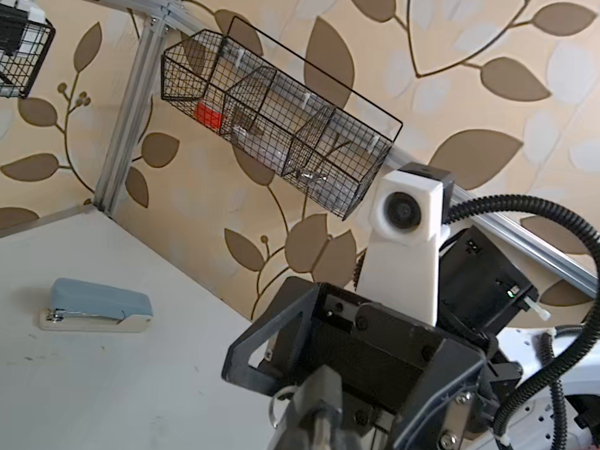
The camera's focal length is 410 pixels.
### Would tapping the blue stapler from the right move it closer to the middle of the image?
No

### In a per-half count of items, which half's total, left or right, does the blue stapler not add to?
Right

